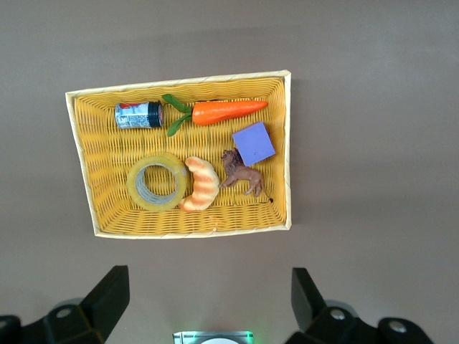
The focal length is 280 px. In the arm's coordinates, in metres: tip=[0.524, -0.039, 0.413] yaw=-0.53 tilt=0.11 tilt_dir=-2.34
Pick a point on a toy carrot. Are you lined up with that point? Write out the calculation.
Toy carrot: pixel (206, 112)
Going straight down, the gripper lands at: (228, 161)
Gap right in the picture ≈ -0.041 m
Gap up in the picture ≈ 0.091 m
Picture right, in the arm's axes = (cos(yaw), sin(yaw)) = (cos(-0.53), sin(-0.53)) = (0.863, -0.506)
Picture up, in the arm's axes = (-sin(yaw), cos(yaw)) = (0.506, 0.863)
Move = gap right × picture right + gap up × picture up = -0.041 × (0.863, -0.506) + 0.091 × (0.506, 0.863) = (0.011, 0.099) m
Goal = tip + move = (0.524, -0.039) + (0.011, 0.099) = (0.535, 0.060) m
Length of the move = √(0.011² + 0.099²) = 0.100 m
Lined up (within 0.02 m)? 0.100 ≥ 0.02, so no
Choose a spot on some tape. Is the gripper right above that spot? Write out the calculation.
Tape: pixel (152, 202)
Going straight down, the gripper lands at: (228, 161)
Gap right in the picture ≈ -0.151 m
Gap up in the picture ≈ -0.080 m
Picture right, in the arm's axes = (cos(yaw), sin(yaw)) = (cos(-0.53), sin(-0.53)) = (0.863, -0.506)
Picture up, in the arm's axes = (-sin(yaw), cos(yaw)) = (0.506, 0.863)
Move = gap right × picture right + gap up × picture up = -0.151 × (0.863, -0.506) + (-0.080) × (0.506, 0.863) = (-0.171, 0.007) m
Goal = tip + move = (0.524, -0.039) + (-0.171, 0.007) = (0.353, -0.032) m
Length of the move = √((-0.171)² + 0.007²) = 0.171 m
Lined up (within 0.02 m)? 0.171 ≥ 0.02, so no
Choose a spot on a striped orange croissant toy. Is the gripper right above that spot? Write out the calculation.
Striped orange croissant toy: pixel (206, 189)
Going straight down, the gripper lands at: (228, 161)
Gap right in the picture ≈ -0.045 m
Gap up in the picture ≈ -0.055 m
Picture right, in the arm's axes = (cos(yaw), sin(yaw)) = (cos(-0.53), sin(-0.53)) = (0.863, -0.506)
Picture up, in the arm's axes = (-sin(yaw), cos(yaw)) = (0.506, 0.863)
Move = gap right × picture right + gap up × picture up = -0.045 × (0.863, -0.506) + (-0.055) × (0.506, 0.863) = (-0.067, -0.025) m
Goal = tip + move = (0.524, -0.039) + (-0.067, -0.025) = (0.457, -0.064) m
Length of the move = √((-0.067)² + (-0.025)²) = 0.072 m
Lined up (within 0.02 m)? 0.072 ≥ 0.02, so no
